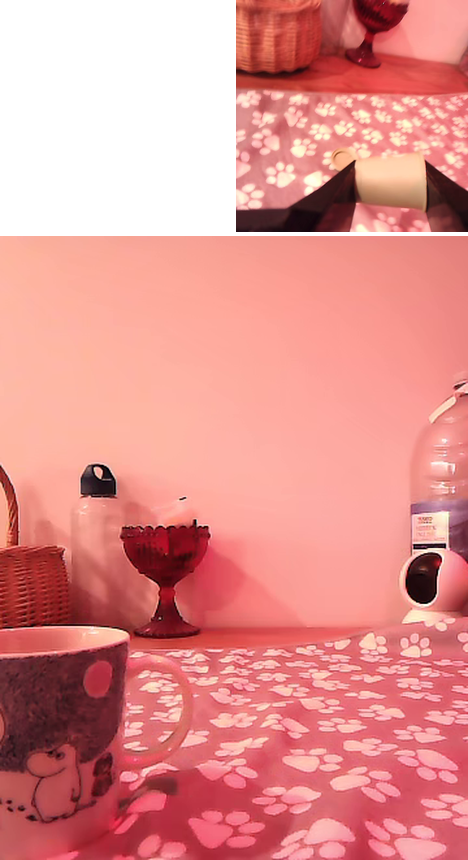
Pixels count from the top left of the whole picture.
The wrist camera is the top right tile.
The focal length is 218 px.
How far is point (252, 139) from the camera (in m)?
0.263
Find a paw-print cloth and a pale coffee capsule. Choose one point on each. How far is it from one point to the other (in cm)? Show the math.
Paw-print cloth: at (295, 121), depth ≈ 30.9 cm
Pale coffee capsule: at (391, 181), depth ≈ 11.1 cm
Difference in the image plane ≈ 12.8 cm
Depth difference = 30.9 − 11.1 = 19.8 cm
Total distance = √(difference in the image plane² + depth difference²) = √(12.8² + 19.8²) = 23.6 cm
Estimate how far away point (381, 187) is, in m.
0.111
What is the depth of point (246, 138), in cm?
26.2
